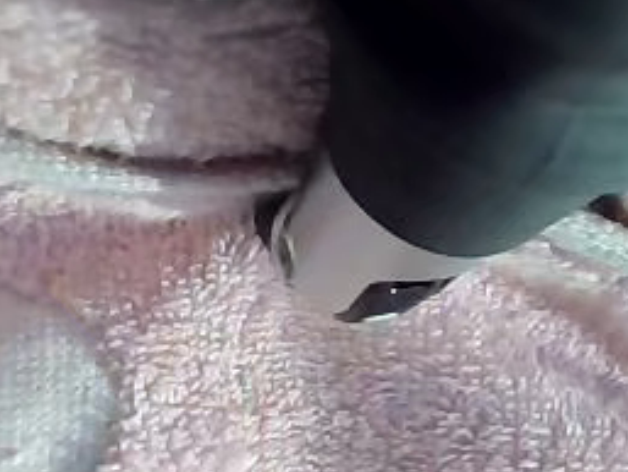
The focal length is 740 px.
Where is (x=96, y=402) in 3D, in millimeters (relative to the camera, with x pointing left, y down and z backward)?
(29, 22, -105)

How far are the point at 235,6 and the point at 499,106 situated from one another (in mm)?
39

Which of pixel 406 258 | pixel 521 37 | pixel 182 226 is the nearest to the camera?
pixel 521 37

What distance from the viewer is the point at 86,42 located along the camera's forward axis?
8.8 cm

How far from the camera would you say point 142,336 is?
10.4 cm

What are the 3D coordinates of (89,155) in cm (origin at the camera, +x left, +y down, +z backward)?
(2.8, -1.1, -9.6)

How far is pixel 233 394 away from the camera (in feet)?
0.350

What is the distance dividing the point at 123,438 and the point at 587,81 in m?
0.079

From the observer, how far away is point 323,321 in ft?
0.358

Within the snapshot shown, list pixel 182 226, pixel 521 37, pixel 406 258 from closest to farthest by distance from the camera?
pixel 521 37, pixel 406 258, pixel 182 226

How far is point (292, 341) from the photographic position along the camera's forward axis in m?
0.108

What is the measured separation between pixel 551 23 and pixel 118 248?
0.230ft

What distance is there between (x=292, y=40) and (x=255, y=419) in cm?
5.4

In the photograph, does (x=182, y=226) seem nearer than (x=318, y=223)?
No

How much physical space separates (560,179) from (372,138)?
1.8 centimetres

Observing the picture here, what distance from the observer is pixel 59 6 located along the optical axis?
3.44 inches

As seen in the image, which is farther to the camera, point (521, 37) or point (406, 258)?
point (406, 258)

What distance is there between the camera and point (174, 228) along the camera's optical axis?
4.03 inches

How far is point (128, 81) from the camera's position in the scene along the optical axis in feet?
0.295

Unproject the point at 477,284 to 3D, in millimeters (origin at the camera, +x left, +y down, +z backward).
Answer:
(-25, 7, -112)

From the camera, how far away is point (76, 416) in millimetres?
105

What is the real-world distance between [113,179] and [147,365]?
0.026 meters

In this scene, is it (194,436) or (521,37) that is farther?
(194,436)
